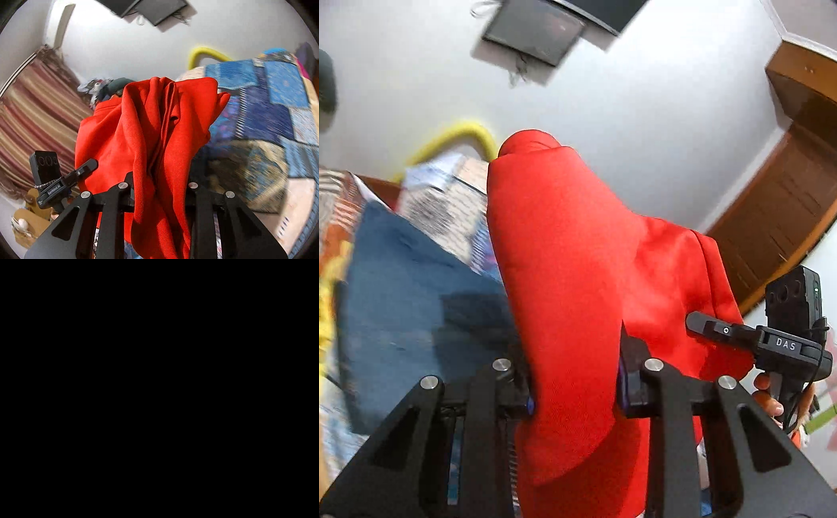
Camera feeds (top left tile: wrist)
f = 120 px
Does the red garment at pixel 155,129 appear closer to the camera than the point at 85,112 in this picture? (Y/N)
Y.
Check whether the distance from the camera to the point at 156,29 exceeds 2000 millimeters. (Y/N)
N.
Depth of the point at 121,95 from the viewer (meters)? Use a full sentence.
The point at 121,95 is at a depth of 1.421 meters.
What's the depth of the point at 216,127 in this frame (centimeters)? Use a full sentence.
The point at 216,127 has a depth from the camera of 35.4 centimeters.
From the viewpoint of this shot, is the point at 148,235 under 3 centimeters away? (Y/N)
N.
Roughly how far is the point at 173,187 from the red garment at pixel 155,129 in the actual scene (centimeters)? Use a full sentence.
Going straight from the point at 173,187 to the red garment at pixel 155,129 covers 4.9 centimeters.
